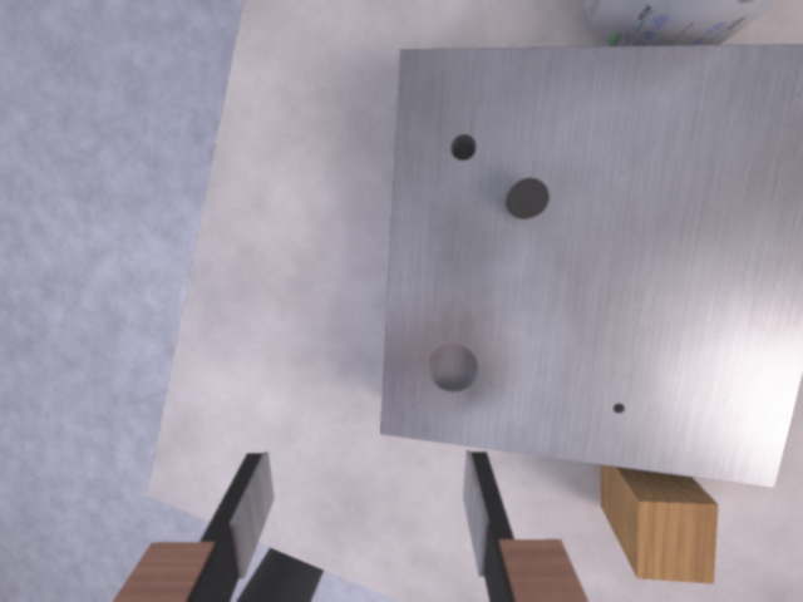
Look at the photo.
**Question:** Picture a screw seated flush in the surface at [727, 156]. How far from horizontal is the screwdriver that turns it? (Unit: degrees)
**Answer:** 90

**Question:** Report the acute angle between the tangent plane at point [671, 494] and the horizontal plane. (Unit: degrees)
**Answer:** 90

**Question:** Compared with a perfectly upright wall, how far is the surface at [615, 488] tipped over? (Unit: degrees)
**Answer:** 0

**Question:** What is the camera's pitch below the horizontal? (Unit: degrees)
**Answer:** 77

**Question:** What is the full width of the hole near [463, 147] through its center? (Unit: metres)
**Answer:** 0.01

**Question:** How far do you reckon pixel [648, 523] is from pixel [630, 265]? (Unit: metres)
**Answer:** 0.10

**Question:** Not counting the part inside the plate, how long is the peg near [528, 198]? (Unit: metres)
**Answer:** 0.01

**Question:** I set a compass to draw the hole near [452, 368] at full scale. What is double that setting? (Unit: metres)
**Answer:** 0.02

